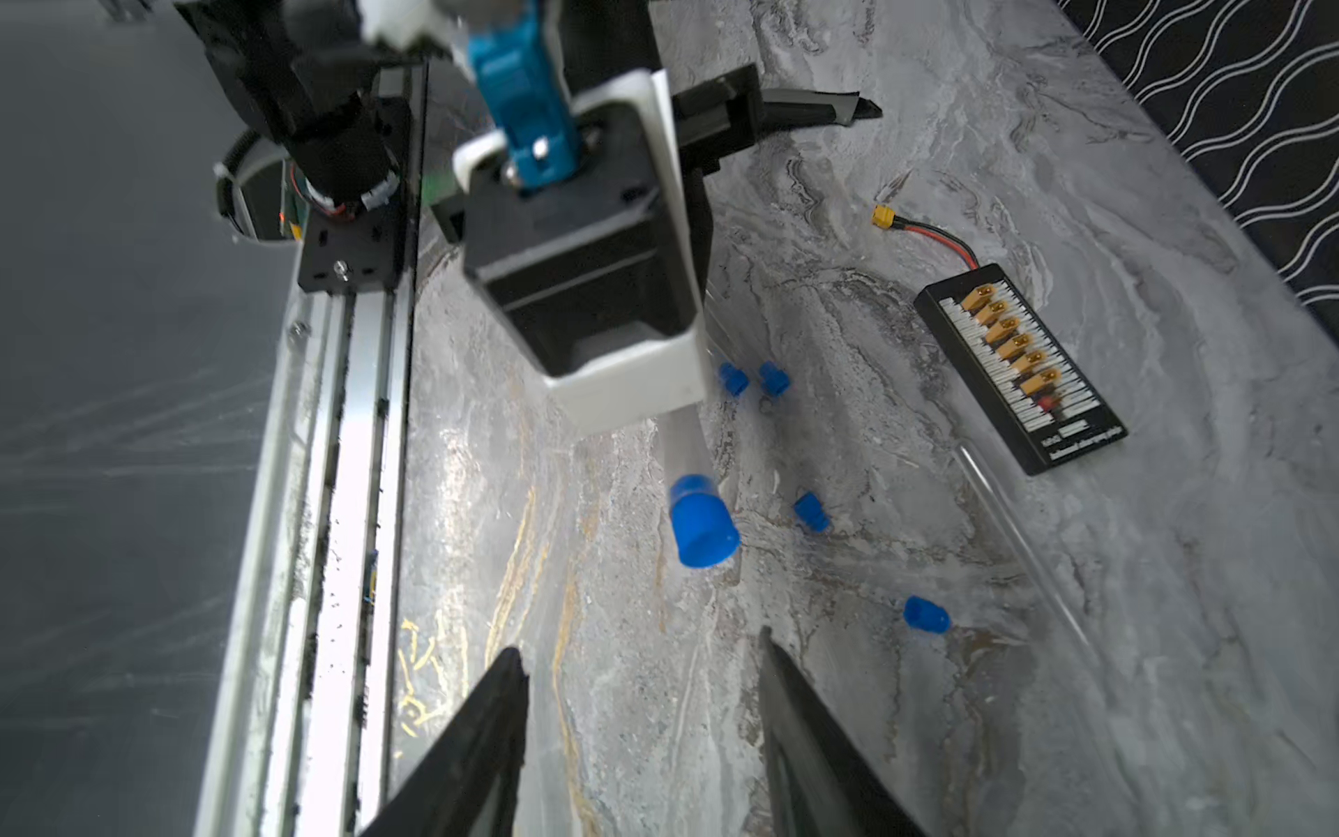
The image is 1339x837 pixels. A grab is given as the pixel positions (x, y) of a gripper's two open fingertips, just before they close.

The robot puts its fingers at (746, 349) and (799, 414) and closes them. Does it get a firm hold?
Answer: Yes

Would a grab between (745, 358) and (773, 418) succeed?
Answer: No

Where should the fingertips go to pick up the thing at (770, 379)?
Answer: [[746, 354], [799, 409]]

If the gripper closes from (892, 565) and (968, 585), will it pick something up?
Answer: No

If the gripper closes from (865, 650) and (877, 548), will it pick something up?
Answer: No

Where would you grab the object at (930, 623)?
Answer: [[922, 663], [925, 573]]

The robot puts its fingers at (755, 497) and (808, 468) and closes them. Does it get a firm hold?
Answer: No

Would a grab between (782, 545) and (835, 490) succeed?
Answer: Yes

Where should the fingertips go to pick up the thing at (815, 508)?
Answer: [[789, 534], [827, 499]]

